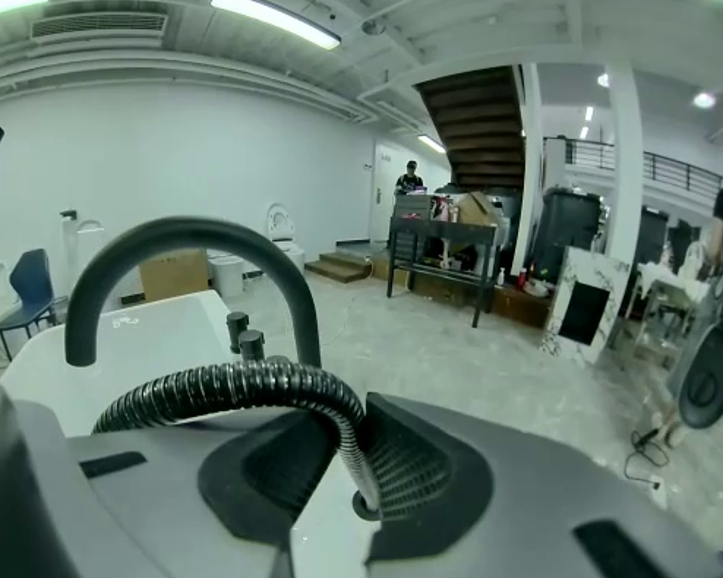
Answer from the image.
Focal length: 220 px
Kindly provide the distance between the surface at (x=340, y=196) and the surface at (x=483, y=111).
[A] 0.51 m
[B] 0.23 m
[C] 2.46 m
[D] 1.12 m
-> [C]
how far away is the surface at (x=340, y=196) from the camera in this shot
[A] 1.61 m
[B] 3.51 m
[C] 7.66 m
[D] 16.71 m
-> [B]
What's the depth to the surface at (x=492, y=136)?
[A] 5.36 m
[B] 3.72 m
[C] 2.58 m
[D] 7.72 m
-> [C]
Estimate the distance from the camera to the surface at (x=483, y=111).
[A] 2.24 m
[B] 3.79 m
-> [A]
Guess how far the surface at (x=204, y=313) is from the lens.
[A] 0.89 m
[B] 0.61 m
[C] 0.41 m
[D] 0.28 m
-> [B]
